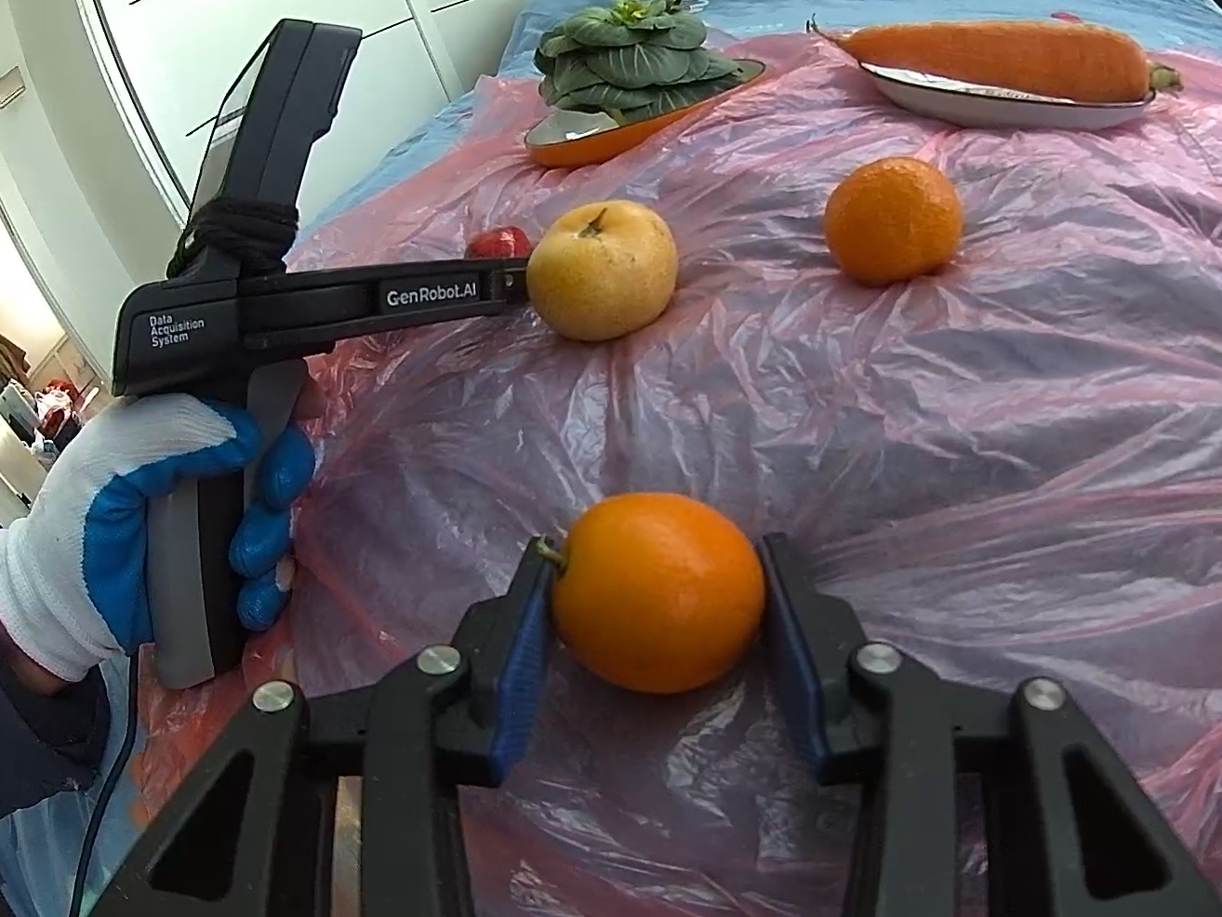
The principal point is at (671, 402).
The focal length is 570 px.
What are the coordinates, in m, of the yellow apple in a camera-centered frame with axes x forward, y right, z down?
0.177, -0.017, -0.043
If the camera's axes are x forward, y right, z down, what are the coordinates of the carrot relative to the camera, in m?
0.201, 0.226, -0.182
